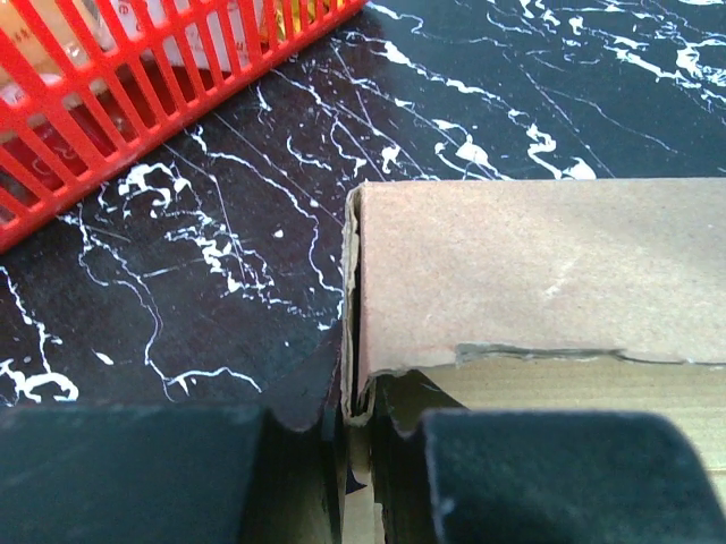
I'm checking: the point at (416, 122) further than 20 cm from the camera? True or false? True
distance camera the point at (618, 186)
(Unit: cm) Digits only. 9.7
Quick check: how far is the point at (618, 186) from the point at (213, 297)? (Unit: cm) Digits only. 18.1
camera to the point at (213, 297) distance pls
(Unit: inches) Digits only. 8.6
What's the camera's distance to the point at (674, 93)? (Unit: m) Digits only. 0.277
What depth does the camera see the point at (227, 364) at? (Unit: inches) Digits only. 7.9
